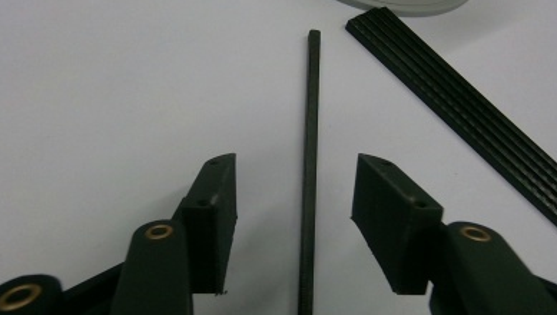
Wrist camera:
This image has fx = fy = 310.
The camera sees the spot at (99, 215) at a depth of 0.12 m.
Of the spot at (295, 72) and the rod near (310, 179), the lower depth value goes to the rod near (310, 179).
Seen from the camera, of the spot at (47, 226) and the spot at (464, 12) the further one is the spot at (464, 12).
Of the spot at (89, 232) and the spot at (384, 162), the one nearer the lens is the spot at (384, 162).
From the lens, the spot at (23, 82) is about 0.14 m away.
